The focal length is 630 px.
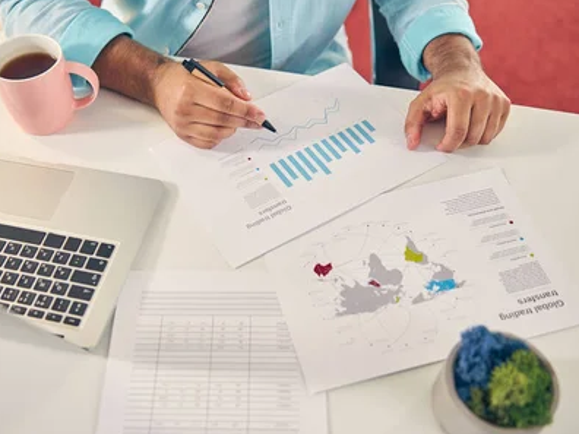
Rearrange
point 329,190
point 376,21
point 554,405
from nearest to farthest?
point 554,405
point 329,190
point 376,21

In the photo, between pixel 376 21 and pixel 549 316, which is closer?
pixel 549 316

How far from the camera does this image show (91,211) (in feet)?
2.32

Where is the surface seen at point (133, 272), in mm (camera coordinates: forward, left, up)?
(674, 169, -60)

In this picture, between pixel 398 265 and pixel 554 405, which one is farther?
pixel 398 265

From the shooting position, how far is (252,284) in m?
0.68

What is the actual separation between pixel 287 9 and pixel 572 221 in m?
0.51

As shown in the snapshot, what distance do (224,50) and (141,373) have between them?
2.06 ft

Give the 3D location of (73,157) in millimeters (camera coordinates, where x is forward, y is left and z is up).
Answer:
(763, 266, 74)

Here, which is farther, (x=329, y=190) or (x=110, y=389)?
(x=329, y=190)

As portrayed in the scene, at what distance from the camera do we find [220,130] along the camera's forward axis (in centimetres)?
77

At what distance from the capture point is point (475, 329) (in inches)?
21.2

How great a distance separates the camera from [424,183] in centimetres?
77

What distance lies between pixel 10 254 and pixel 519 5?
6.31ft

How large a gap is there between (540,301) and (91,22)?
0.65 metres

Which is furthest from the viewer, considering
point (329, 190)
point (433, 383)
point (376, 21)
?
point (376, 21)

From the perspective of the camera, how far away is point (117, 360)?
0.62 meters

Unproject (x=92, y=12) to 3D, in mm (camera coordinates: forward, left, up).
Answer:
(846, 269, 281)

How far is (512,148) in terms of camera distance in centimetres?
82

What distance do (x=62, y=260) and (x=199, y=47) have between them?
20.3 inches

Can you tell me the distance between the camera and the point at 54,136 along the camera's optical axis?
78 cm

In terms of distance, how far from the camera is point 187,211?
0.73 meters

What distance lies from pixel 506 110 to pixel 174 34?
524 mm
